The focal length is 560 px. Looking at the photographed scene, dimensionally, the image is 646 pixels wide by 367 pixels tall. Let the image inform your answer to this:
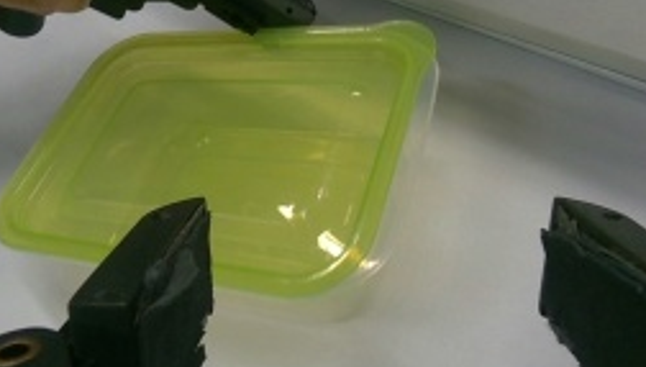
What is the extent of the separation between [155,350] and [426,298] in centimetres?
13.6

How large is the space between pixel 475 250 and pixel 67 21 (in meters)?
0.326

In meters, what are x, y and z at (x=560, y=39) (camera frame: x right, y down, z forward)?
(0.098, -0.059, 0.230)

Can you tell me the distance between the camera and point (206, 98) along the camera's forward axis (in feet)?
0.802

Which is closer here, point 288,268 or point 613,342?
point 613,342

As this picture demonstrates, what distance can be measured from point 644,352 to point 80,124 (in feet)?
0.770

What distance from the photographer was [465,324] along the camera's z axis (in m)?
0.185

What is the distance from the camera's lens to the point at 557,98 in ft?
0.750

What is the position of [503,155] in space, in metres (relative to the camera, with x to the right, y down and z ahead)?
(0.072, -0.011, 0.221)

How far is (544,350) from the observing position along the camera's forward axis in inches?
6.80

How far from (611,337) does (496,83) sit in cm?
18.0

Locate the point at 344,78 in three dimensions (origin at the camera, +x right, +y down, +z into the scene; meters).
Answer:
(0.009, -0.042, 0.224)

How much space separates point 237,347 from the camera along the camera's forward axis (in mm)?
204

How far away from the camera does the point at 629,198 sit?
0.637ft

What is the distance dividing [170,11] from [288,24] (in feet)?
0.486

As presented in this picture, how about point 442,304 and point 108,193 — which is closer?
point 442,304

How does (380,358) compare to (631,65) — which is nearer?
(380,358)

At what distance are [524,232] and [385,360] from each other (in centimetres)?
6.7

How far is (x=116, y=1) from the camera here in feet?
0.767

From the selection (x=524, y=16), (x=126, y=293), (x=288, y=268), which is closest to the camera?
(x=126, y=293)

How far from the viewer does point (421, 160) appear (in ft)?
0.755

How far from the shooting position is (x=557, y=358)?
170mm

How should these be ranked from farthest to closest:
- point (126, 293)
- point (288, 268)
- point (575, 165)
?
1. point (575, 165)
2. point (288, 268)
3. point (126, 293)
